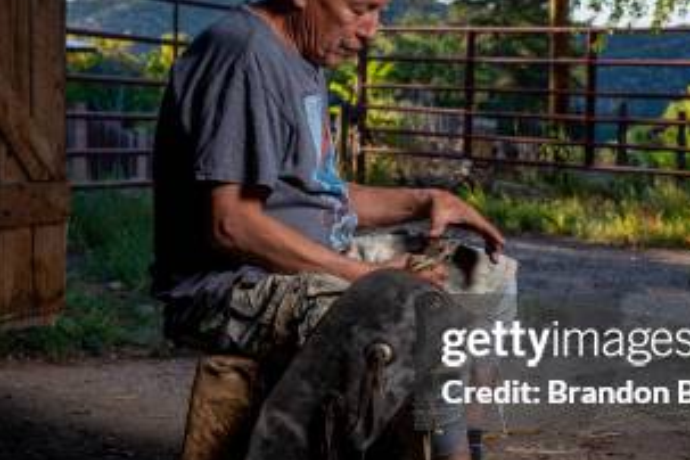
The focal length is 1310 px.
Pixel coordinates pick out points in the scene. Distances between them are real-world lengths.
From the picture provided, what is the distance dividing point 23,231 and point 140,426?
65.4 inches

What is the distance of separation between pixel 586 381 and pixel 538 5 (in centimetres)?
3979

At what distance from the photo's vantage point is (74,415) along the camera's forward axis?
15.7ft

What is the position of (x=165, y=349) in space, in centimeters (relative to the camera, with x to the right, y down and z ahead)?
(-84, 56, 610)

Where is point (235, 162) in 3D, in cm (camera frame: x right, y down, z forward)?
(-22, -14, 267)

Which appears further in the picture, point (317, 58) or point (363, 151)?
point (363, 151)

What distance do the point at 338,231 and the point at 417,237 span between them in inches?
14.3

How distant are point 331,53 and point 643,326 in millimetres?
4137

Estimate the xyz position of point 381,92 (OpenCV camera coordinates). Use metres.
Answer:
(0.51, -1.95, 18.65)

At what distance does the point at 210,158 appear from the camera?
2672 millimetres

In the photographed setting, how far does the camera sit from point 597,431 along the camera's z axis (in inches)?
190

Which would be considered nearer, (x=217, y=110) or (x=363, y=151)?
(x=217, y=110)

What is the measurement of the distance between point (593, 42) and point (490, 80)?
27.7 meters

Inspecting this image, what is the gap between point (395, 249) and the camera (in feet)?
11.0

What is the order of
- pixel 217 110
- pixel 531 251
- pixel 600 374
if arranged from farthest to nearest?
pixel 531 251 > pixel 600 374 > pixel 217 110

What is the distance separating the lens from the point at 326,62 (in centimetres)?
294

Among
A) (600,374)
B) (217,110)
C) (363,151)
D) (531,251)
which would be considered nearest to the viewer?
(217,110)

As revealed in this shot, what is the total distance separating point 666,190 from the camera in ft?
40.0

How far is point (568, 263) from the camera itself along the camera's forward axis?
9126mm

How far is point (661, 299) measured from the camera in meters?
7.52

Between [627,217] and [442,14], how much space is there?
43261mm

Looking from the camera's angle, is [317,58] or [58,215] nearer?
[317,58]

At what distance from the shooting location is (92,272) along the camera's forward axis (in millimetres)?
7986
